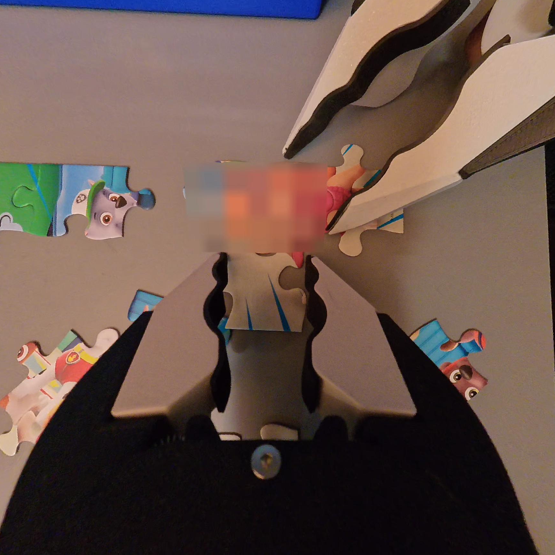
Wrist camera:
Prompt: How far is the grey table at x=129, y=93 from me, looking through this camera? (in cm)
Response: 16.8 cm

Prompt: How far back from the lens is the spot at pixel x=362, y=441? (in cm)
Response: 6.5 cm

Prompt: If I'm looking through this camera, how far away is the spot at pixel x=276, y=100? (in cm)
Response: 16.8 cm

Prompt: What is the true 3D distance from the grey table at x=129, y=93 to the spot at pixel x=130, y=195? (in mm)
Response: 68 mm

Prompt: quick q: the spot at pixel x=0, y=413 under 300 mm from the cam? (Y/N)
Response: Y

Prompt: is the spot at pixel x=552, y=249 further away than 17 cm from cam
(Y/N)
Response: Y

